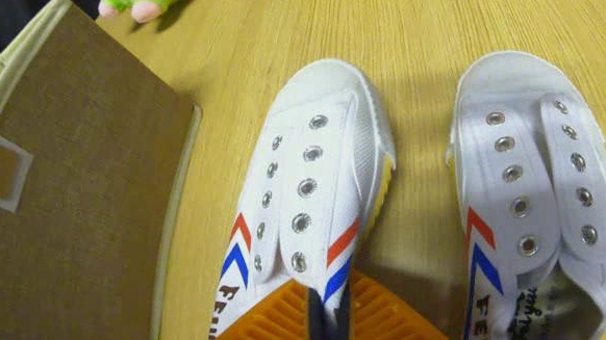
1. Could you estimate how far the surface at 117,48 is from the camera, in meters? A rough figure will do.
0.20 m.
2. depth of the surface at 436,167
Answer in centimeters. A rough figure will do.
22 cm.
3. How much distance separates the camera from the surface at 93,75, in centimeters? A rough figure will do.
18 cm.
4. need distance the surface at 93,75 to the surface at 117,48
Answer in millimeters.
32 mm.
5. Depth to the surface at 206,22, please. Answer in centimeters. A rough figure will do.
38 cm.
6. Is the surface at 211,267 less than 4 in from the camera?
No.
